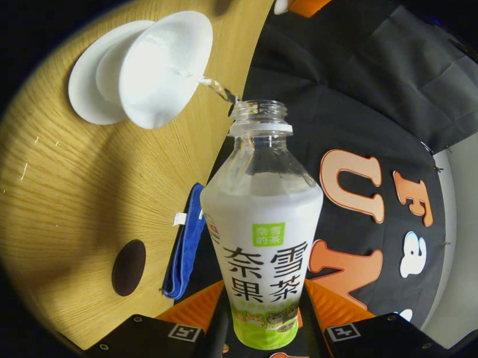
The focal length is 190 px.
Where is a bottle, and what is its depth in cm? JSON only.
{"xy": [262, 196], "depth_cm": 6.4}
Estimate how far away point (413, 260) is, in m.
0.494
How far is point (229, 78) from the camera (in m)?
0.380
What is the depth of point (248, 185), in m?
0.067
